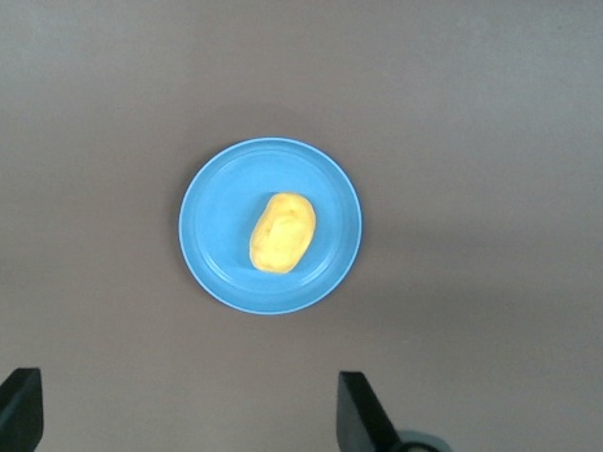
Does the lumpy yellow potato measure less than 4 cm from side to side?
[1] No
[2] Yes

[1]

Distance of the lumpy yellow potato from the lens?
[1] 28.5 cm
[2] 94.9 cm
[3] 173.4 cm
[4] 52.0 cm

[4]

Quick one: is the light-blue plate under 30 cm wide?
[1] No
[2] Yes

[2]

